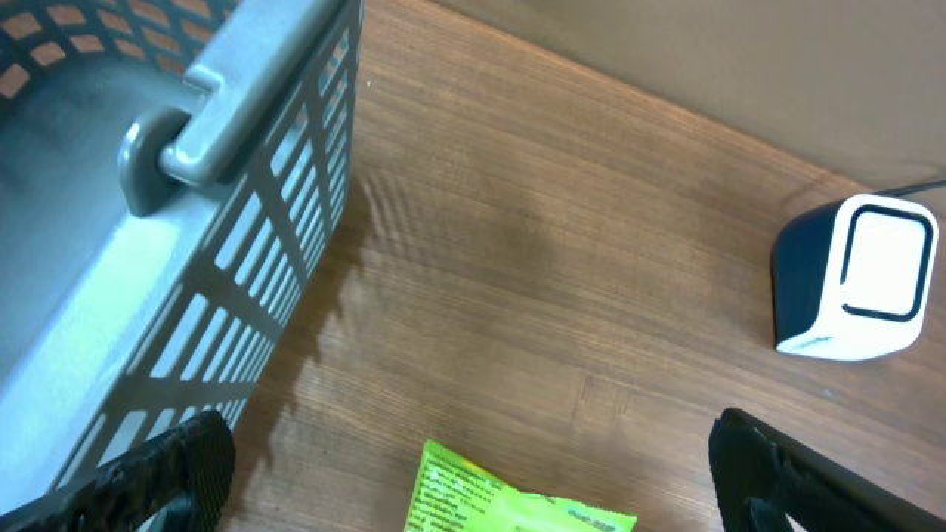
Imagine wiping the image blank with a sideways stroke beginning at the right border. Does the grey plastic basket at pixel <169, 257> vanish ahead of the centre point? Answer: No.
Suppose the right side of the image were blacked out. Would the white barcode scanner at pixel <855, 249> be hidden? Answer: Yes.
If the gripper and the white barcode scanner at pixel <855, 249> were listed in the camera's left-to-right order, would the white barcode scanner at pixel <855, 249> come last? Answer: Yes.
